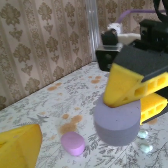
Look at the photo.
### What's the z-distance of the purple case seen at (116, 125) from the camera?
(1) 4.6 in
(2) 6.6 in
1

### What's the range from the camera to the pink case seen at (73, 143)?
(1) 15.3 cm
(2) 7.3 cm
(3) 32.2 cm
3

